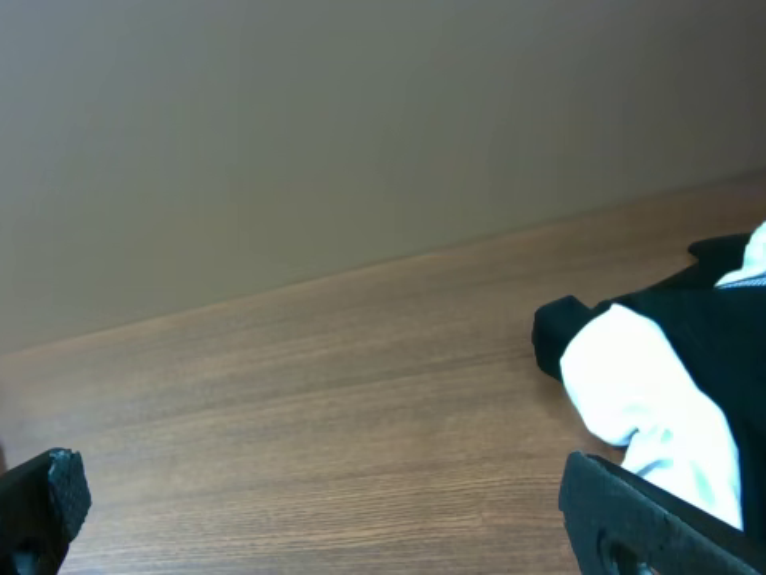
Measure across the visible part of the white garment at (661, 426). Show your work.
Physical size: about 5.3 cm
Opposite edges: (625, 454), (705, 395)
Size in pixels = sqrt((705 - 625)^2 + (454 - 395)^2) = 99 px
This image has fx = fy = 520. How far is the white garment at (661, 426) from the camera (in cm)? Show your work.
Depth = focal length * physical size / size in pixels = 520 * 5.3 / 99 = 27.8 cm
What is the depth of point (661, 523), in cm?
6.9
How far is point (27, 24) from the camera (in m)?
0.533
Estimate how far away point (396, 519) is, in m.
0.305
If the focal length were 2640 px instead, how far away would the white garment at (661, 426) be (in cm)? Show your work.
Depth = focal length * physical size / size in pixels = 2640 * 5.3 / 99 = 141.3 cm
